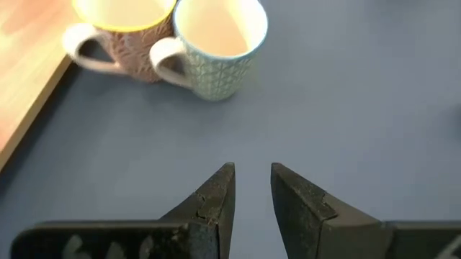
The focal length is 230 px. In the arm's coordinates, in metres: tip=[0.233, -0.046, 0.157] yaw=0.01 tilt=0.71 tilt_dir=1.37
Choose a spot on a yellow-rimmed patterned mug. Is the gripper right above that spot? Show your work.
Yellow-rimmed patterned mug: pixel (108, 28)
Going straight down, the gripper lands at: (217, 197)
Gap right in the image ≈ -0.105 m
Gap up in the image ≈ 0.128 m
Image right, in the arm's axes = (cos(yaw), sin(yaw)) = (cos(0.01), sin(0.01)) = (1.000, 0.010)
Image up, in the arm's axes = (-sin(yaw), cos(yaw)) = (-0.010, 1.000)
Move = gap right * image right + gap up * image up = -0.105 * (1.000, 0.010) + 0.128 * (-0.010, 1.000) = (-0.106, 0.127) m
New position = tip + move = (0.233, -0.046) + (-0.106, 0.127) = (0.127, 0.081) m
Length of the move = sqrt((-0.106)^2 + 0.127^2) = 0.165 m
Lined up (within 0.02 m)? 0.165 >= 0.02, so no
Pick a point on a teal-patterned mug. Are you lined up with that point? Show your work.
Teal-patterned mug: pixel (220, 26)
Going straight down, the gripper lands at: (217, 197)
Gap right in the image ≈ -0.008 m
Gap up in the image ≈ 0.168 m
Image right, in the arm's axes = (cos(yaw), sin(yaw)) = (cos(0.01), sin(0.01)) = (1.000, 0.010)
Image up, in the arm's axes = (-sin(yaw), cos(yaw)) = (-0.010, 1.000)
Move = gap right * image right + gap up * image up = -0.008 * (1.000, 0.010) + 0.168 * (-0.010, 1.000) = (-0.010, 0.168) m
New position = tip + move = (0.233, -0.046) + (-0.010, 0.168) = (0.223, 0.122) m
Length of the move = sqrt((-0.010)^2 + 0.168^2) = 0.168 m
Lined up (within 0.02 m)? 0.168 >= 0.02, so no
